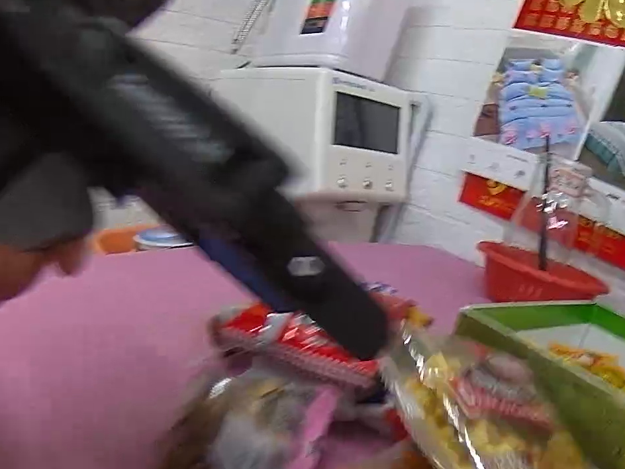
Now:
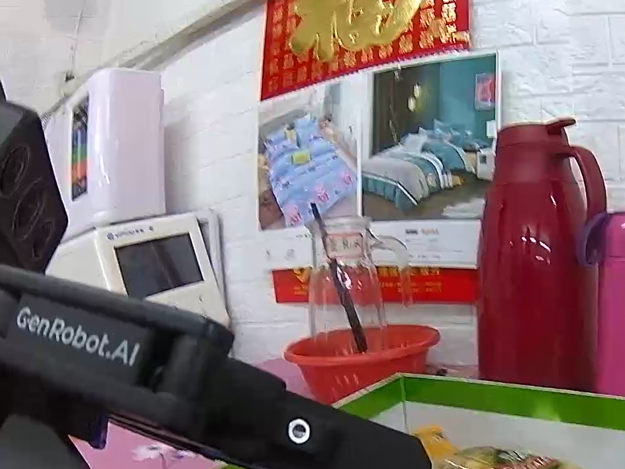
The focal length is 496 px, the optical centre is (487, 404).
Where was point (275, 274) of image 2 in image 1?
[468, 177]
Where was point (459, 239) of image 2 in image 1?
out of view
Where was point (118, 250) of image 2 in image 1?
[337, 94]
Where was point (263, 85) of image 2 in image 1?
[520, 14]
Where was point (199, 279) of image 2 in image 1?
[392, 151]
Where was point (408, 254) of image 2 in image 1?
[608, 214]
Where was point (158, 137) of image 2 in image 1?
[403, 13]
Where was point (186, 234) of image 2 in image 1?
[397, 108]
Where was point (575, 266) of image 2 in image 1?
out of view
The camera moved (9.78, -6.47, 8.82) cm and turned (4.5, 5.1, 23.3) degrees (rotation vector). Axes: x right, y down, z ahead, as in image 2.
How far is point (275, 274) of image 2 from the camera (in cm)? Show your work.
Same point in image 1: (468, 177)
Lens distortion: too large to triangulate
Depth by eye ≈ 71.8 cm
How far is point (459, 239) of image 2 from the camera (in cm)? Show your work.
Same point in image 1: out of view, so can't triangulate
Depth by eye ≈ 58.9 cm
